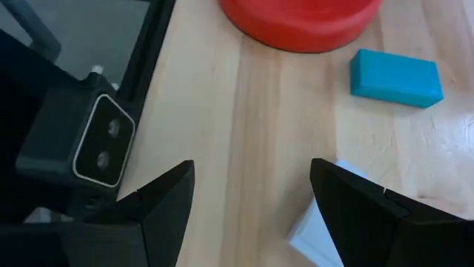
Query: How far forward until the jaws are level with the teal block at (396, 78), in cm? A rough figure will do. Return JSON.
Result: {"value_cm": 9}
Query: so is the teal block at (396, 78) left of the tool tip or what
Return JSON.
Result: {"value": false}
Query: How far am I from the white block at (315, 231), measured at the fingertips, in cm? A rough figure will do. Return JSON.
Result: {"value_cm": 6}
